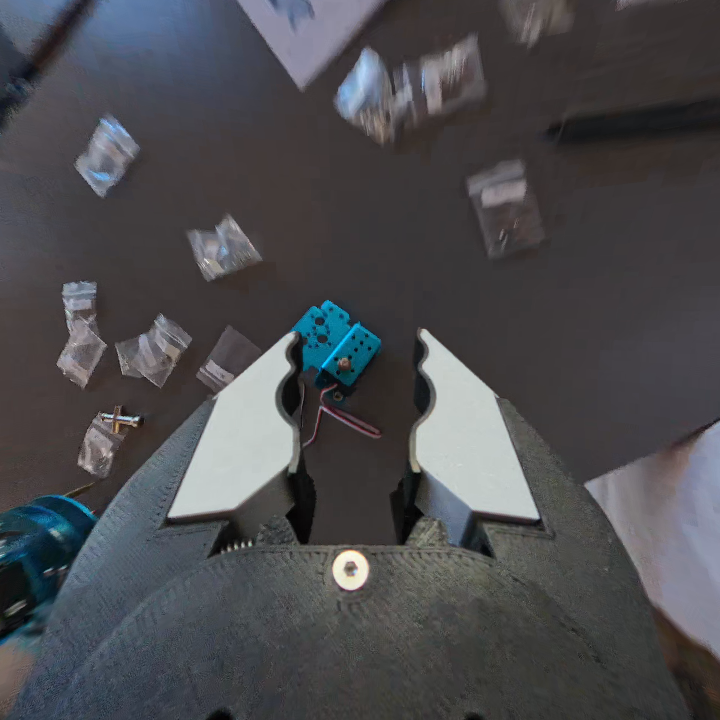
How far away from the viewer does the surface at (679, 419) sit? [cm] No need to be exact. 22 cm
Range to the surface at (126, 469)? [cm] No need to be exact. 32 cm
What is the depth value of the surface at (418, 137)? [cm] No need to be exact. 23 cm
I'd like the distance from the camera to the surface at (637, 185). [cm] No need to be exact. 21 cm
